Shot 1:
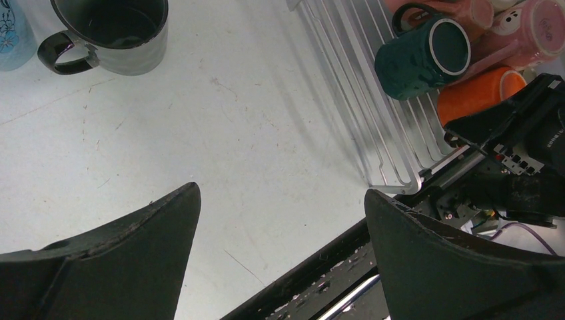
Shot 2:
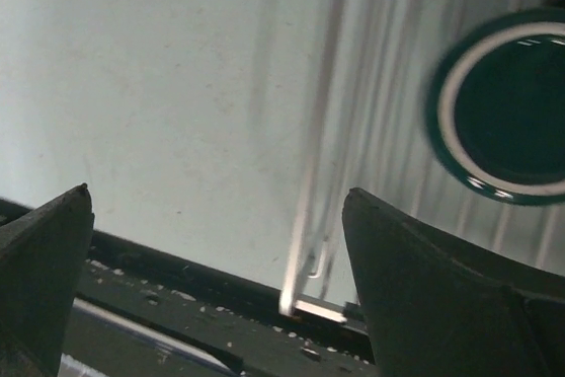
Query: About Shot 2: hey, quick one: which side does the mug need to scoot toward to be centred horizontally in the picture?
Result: left
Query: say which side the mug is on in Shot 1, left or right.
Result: left
